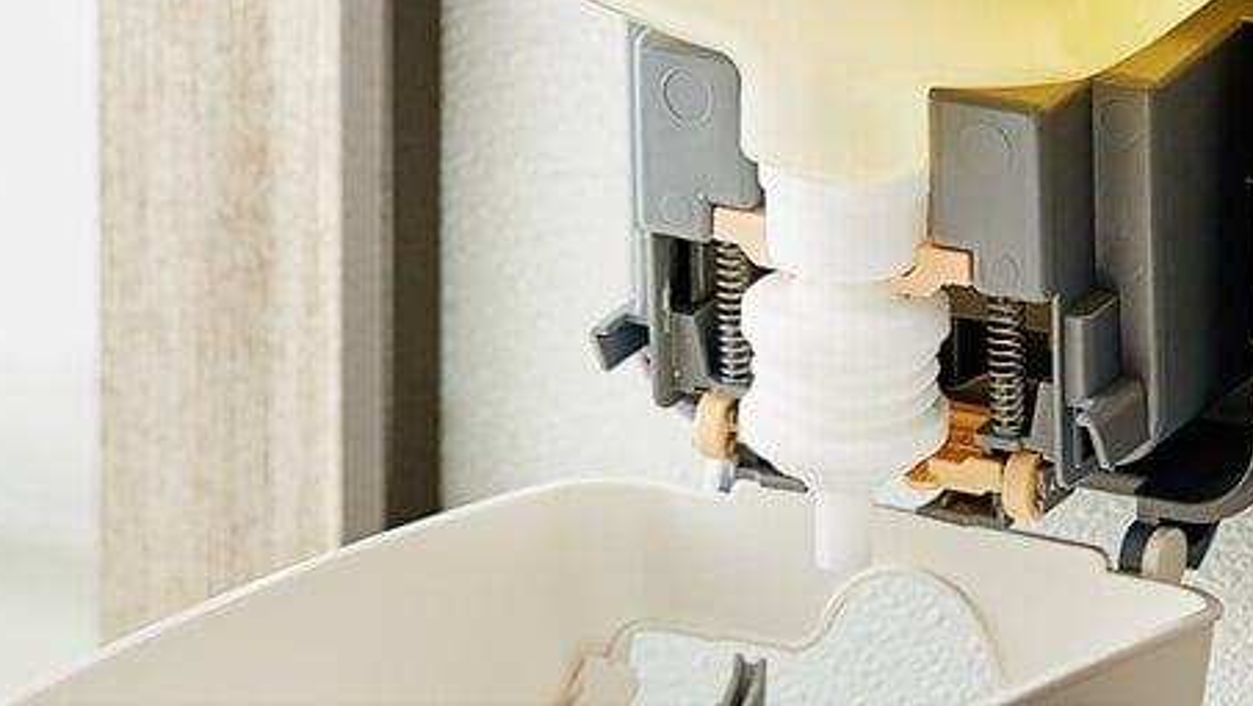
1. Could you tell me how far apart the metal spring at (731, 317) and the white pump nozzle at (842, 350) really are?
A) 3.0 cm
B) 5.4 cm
B
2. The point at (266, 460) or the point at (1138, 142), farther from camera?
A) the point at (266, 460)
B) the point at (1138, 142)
A
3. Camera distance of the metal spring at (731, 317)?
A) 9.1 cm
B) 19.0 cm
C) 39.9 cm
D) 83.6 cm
D
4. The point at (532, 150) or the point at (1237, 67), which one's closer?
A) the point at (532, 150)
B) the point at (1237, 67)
B
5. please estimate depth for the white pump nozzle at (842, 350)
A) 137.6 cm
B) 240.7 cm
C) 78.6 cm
C
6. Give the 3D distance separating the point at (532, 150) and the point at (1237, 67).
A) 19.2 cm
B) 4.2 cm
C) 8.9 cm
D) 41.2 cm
A
